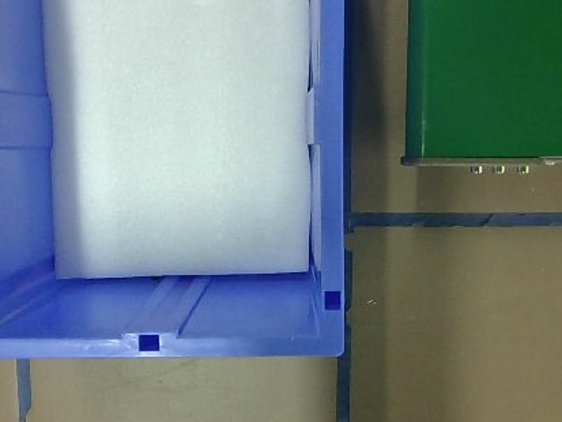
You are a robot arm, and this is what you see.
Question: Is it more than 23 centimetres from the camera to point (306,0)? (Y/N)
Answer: Y

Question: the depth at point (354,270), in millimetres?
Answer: Approximately 462 millimetres

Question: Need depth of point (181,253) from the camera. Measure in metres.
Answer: Approximately 0.433 metres

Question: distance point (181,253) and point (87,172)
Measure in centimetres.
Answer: Approximately 8.4 centimetres

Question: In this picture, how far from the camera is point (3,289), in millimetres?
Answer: Approximately 363 millimetres

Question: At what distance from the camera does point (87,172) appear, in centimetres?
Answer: Approximately 42.7 centimetres

